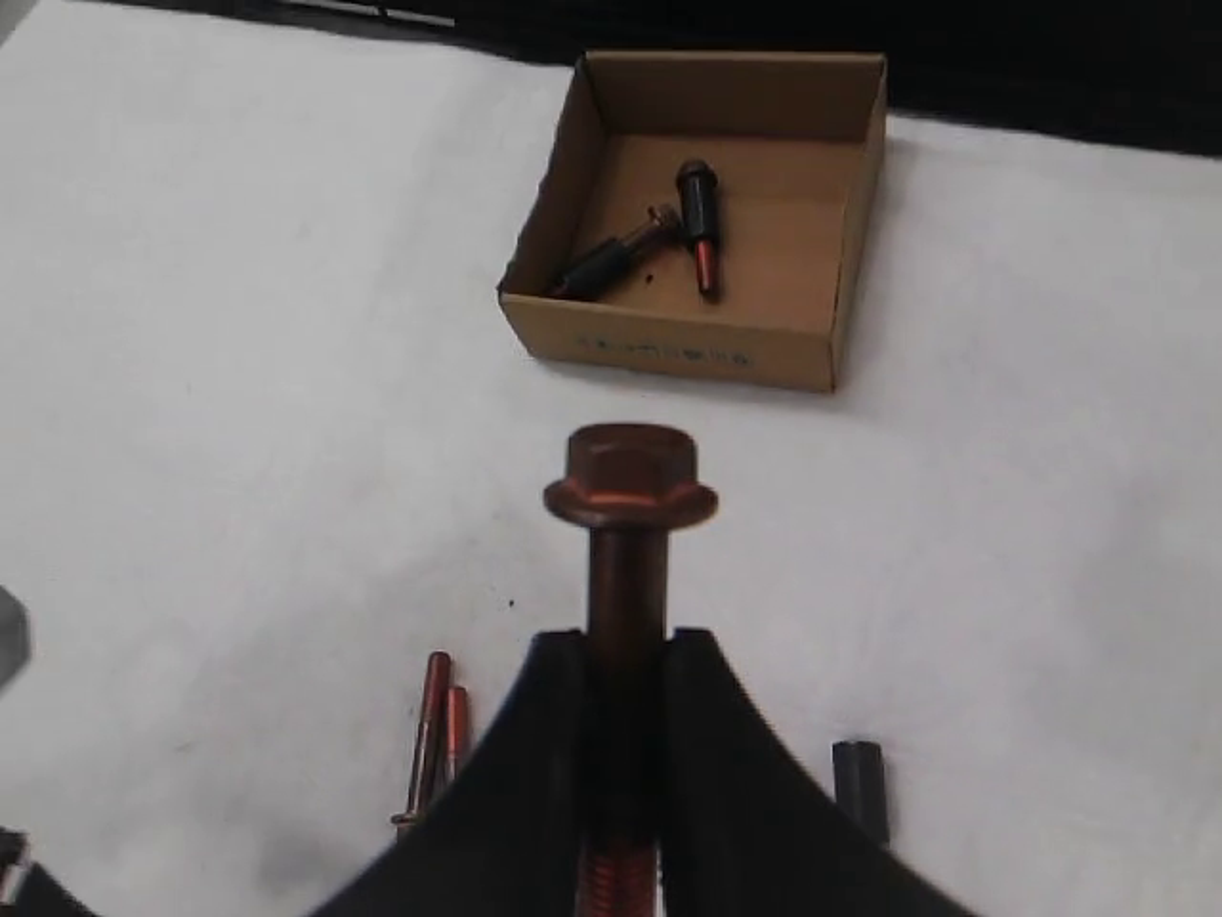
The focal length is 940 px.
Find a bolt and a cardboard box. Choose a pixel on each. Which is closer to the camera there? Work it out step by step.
Bolt: at (629, 478), depth ≈ 10.0 cm
Cardboard box: at (669, 350), depth ≈ 42.2 cm
Depths: 10.0 < 42.2
Closer: bolt
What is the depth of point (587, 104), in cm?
47.4
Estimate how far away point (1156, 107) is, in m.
0.455
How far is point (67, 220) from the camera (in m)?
0.569
